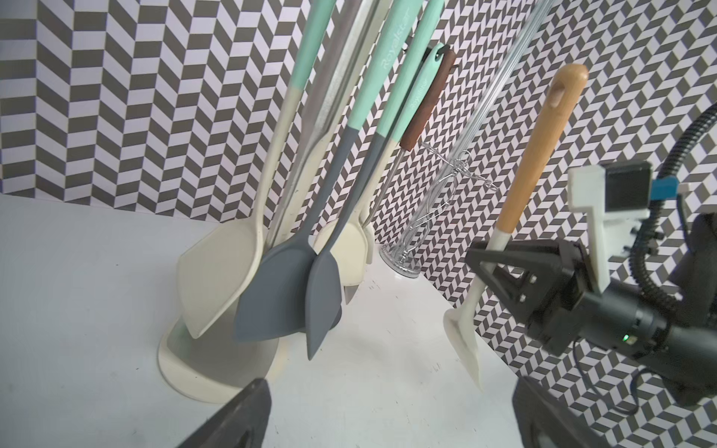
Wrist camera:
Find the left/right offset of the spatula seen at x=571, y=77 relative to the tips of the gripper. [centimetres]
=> Right 13.7 cm
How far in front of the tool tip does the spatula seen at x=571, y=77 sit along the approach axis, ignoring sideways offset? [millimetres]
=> 150 mm
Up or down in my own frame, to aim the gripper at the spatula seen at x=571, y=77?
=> Up
